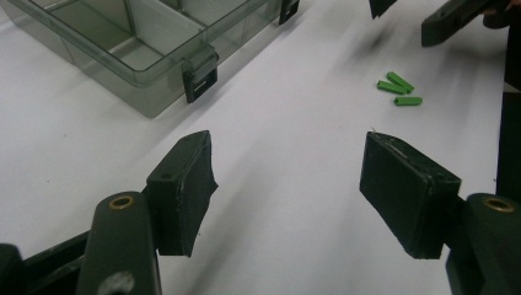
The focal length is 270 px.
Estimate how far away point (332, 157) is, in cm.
17.6
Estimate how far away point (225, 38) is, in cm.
17.4
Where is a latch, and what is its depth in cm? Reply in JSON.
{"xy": [199, 65], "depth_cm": 15.2}
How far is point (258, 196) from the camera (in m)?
0.152
